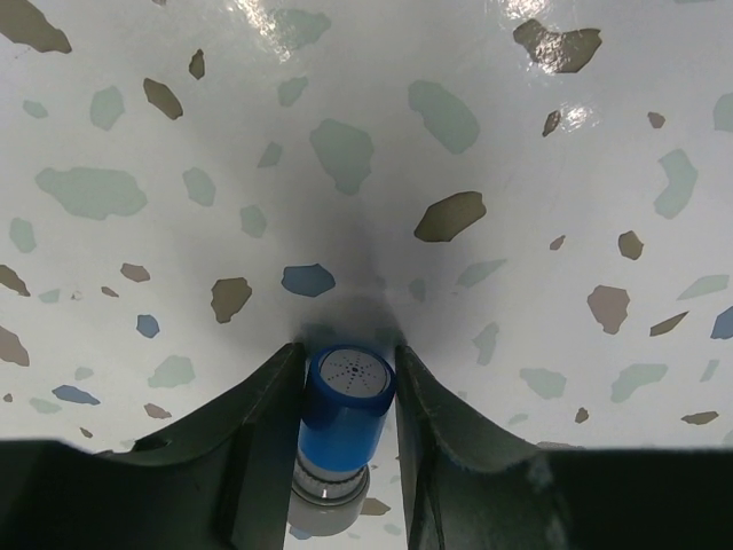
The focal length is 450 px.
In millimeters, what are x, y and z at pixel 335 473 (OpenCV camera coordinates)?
(-12, 60, 136)

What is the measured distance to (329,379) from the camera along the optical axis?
0.129 m

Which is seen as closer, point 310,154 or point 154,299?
point 310,154

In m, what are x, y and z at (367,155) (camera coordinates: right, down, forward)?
(-0.002, -0.031, 0.113)

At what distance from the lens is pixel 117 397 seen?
6.43 inches

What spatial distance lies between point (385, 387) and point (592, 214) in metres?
0.076

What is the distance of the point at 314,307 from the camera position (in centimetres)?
14.0

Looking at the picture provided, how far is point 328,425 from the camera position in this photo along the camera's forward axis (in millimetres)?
128

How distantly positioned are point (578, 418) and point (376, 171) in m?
0.124

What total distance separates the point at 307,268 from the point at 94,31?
0.075m

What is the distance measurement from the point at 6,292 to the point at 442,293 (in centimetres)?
13.6

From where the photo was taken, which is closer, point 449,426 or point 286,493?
point 449,426

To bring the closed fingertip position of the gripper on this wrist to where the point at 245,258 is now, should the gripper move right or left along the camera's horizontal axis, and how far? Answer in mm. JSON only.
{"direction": "left", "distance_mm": 29}

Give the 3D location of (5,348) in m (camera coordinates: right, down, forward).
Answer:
(-0.126, 0.024, 0.150)

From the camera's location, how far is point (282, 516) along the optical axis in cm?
9.6

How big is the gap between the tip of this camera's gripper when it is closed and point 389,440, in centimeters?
5.1

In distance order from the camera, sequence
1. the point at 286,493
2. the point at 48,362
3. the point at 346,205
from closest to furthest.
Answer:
1. the point at 286,493
2. the point at 346,205
3. the point at 48,362

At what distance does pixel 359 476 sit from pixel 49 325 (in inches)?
4.42

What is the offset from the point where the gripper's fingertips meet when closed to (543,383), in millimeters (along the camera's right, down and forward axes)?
(68, 13, 10)

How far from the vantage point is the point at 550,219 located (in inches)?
4.84

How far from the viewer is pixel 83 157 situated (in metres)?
0.114

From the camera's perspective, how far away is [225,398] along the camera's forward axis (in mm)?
95

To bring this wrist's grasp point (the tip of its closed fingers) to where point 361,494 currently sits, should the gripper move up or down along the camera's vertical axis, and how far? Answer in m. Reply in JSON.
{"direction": "down", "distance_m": 0.046}

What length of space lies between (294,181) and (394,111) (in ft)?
0.103

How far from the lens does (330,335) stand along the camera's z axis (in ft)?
0.480

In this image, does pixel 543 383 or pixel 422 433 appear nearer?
pixel 422 433

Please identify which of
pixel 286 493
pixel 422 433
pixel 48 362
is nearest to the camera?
pixel 422 433
